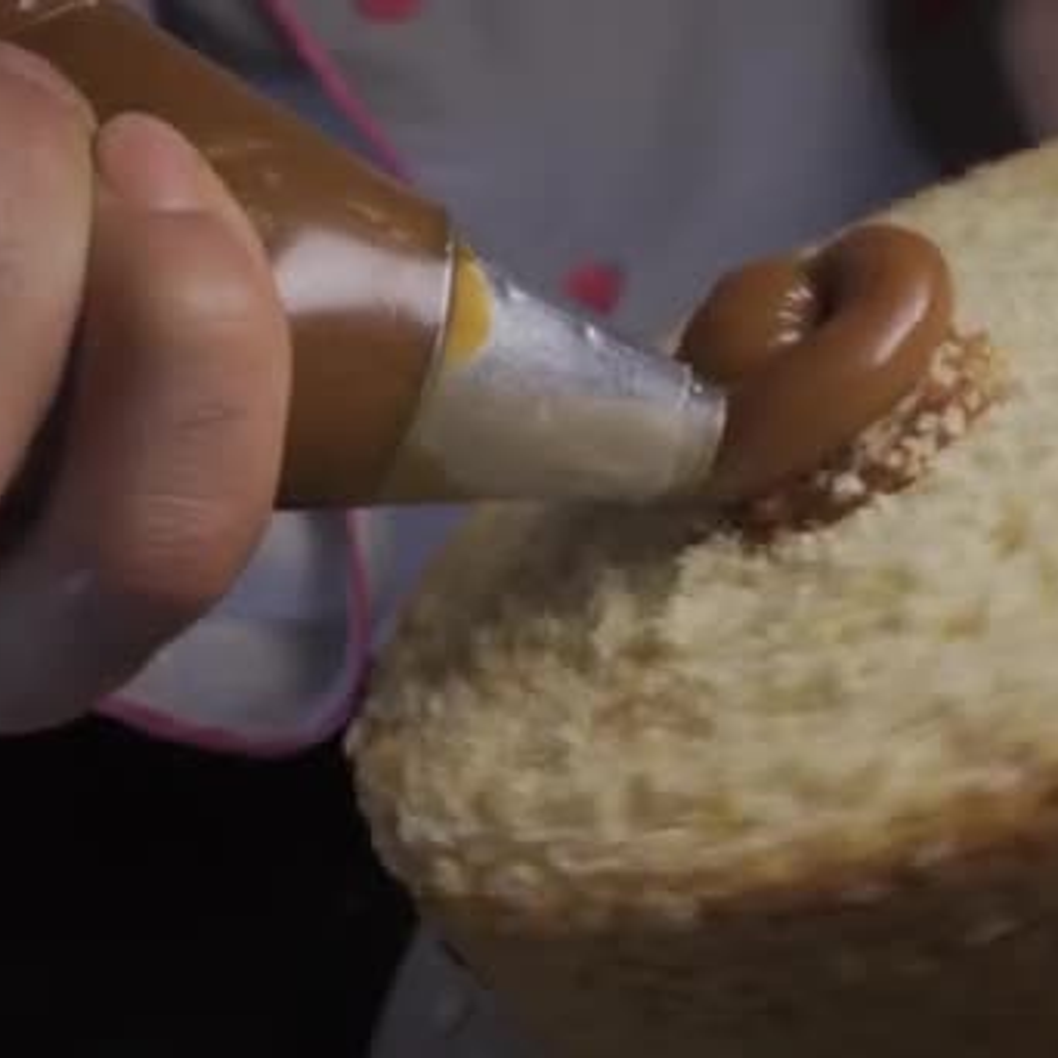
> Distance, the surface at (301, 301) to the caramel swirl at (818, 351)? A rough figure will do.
Approximately 9 cm
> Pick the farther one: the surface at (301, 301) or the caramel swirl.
The caramel swirl
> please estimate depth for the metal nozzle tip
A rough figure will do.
Approximately 42 cm
